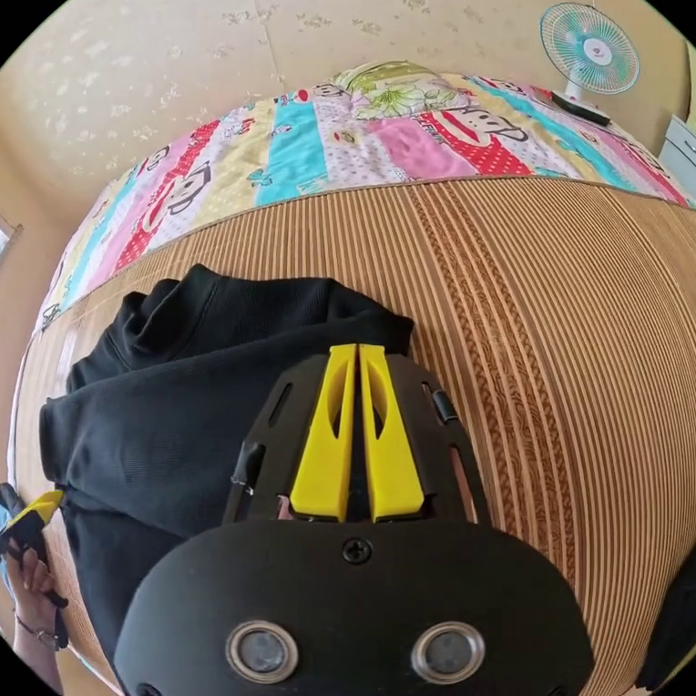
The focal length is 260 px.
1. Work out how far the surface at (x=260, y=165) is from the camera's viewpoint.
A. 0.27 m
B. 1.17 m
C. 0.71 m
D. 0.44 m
D. 0.44 m
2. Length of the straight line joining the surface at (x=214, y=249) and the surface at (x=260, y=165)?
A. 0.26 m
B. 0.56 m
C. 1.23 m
A. 0.26 m
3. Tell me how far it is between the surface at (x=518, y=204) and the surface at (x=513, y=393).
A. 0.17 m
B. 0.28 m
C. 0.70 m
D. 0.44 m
B. 0.28 m
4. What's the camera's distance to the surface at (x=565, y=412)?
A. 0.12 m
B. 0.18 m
B. 0.18 m
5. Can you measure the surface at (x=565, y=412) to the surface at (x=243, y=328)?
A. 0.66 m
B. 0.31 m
B. 0.31 m
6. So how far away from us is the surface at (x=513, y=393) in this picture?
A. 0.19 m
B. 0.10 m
A. 0.19 m
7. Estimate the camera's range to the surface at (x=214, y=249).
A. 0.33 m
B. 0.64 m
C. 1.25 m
A. 0.33 m
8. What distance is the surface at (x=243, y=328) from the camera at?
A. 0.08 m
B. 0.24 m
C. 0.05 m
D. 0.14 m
B. 0.24 m
